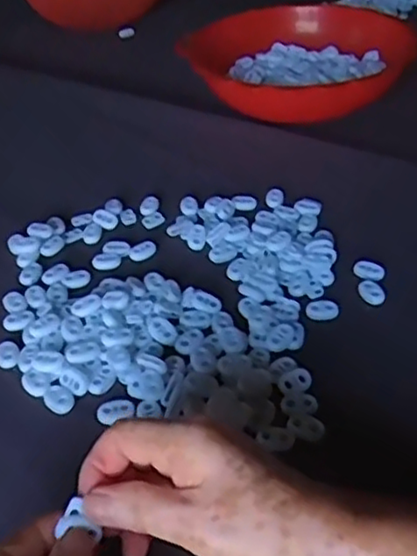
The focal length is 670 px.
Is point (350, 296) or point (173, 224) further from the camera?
point (173, 224)

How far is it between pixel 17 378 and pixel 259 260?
19.5 cm

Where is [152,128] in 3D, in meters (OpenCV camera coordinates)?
(-0.058, -0.157, 0.694)

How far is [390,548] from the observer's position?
0.291 meters

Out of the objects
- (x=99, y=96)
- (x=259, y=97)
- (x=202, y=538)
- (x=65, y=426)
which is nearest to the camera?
(x=202, y=538)

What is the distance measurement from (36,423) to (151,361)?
7.9 centimetres

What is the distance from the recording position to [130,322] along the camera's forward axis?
473mm

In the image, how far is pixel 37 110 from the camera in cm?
70.9

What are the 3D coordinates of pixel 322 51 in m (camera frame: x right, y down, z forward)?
(0.139, -0.274, 0.796)

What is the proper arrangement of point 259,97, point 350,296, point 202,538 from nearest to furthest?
point 202,538 → point 350,296 → point 259,97

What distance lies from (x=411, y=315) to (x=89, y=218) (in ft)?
0.908

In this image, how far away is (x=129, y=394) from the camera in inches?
16.91

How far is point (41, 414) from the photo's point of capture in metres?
0.426

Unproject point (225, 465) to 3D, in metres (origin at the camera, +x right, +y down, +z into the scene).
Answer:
(0.007, 0.081, 0.301)

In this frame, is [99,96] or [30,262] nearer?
[30,262]

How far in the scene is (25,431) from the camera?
1.373 ft

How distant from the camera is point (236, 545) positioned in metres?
0.292

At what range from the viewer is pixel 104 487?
1.048ft

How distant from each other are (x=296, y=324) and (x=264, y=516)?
7.47 inches

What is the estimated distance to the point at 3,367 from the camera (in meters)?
0.456

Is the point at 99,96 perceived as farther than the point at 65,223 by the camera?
Yes

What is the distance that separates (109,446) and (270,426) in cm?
11.3

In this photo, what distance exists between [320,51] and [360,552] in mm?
650
